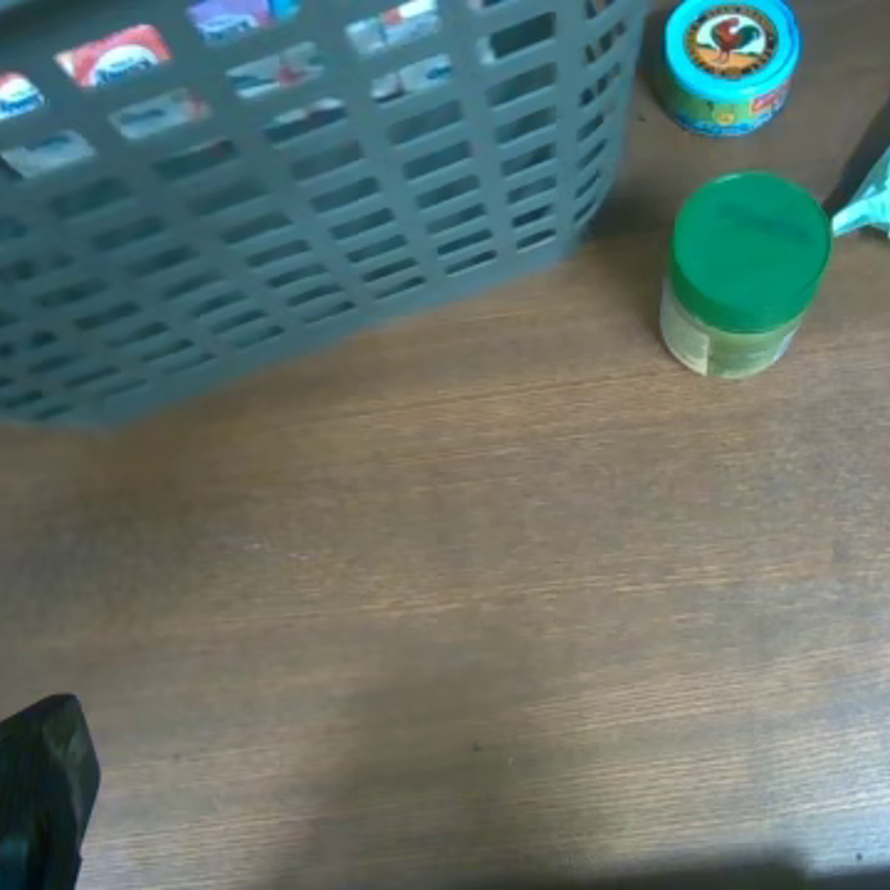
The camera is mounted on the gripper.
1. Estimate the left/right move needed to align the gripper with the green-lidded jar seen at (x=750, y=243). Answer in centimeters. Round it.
right: 10 cm
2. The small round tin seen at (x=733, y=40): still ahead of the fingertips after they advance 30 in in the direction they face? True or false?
false
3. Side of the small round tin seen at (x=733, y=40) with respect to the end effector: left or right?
right
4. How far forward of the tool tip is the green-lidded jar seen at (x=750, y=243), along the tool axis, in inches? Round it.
around 11 in
